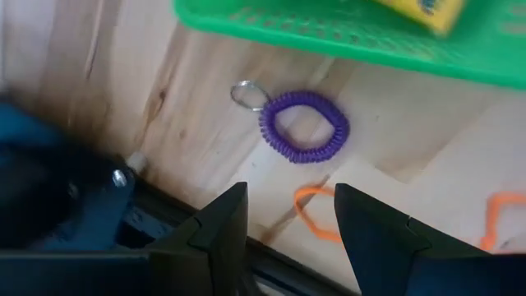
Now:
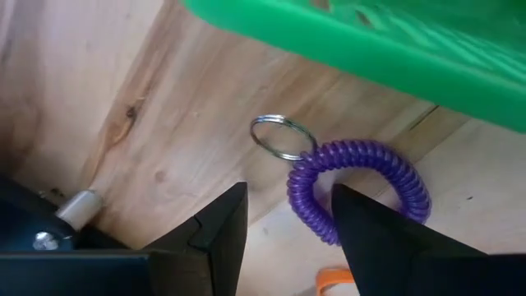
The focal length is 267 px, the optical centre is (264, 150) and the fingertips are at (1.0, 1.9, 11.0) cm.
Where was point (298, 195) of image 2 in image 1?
[266, 132]
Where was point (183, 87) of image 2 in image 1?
[191, 73]
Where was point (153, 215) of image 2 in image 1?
[180, 164]
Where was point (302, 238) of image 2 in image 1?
[278, 166]
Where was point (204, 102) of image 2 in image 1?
[203, 81]
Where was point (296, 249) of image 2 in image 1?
[276, 176]
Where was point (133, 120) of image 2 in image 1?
[163, 100]
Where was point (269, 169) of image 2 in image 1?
[247, 120]
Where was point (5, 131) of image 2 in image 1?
[89, 117]
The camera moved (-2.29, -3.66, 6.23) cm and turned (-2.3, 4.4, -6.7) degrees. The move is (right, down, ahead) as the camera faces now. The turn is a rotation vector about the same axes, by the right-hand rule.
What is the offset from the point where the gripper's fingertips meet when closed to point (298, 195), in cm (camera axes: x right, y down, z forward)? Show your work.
Same point in image 1: (266, 132)
Lens distortion: small
Corrected for the turn = (266, 132) rotated by (2.3, -4.4, 6.7) degrees = (248, 120)
Parallax in y = 120 − 195 = -75 px
Pixels from centre = 120 − 150 = -30 px
Depth = (focal length × move down − pixels from centre × move ahead) / parallax = (267 × (-3.66) − (-30) × 6.23) / (-75) = (-977.22 − (-186.9)) / (-75) = -790.32 / (-75) = 10.5 cm
Right of the camera = (x − centre x) × depth / focal length = (298 − 264) × 10.5 / 267 = 1.3 cm
Down from the camera = (y − centre y) × depth / focal length = (195 − 150) × 10.5 / 267 = 1.8 cm
Offset = (right, down, depth) − fingertips = (1.3, 1.8, 10.5) − (1.0, 1.9, 11.0) = (0.3, -0.1, -0.5) cm
Between the fingers? yes
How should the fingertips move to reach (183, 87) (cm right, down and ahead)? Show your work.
Same point in image 1: (191, 73)
Lens distortion: small
Corrected for the turn = (191, 73) rotated by (2.3, -4.4, 6.7) degrees = (178, 50)
Parallax in y = 50 − 87 = -37 px
Pixels from centre = 50 − 150 = -100 px
Depth = (focal length × move down − pixels from centre × move ahead) / parallax = (267 × (-3.66) − (-100) × 6.23) / (-37) = (-977.22 − (-623)) / (-37) = -354.22 / (-37) = 9.6 cm
Right of the camera = (x − centre x) × depth / focal length = (183 − 264) × 9.6 / 267 = -2.9 cm
Down from the camera = (y − centre y) × depth / focal length = (87 − 150) × 9.6 / 267 = -2.3 cm
Offset = (right, down, depth) − fingertips = (-2.9, -2.3, 9.6) − (1.0, 1.9, 11.0) = (-3.9, -4.2, -1.4) cm
Between the fingers? no
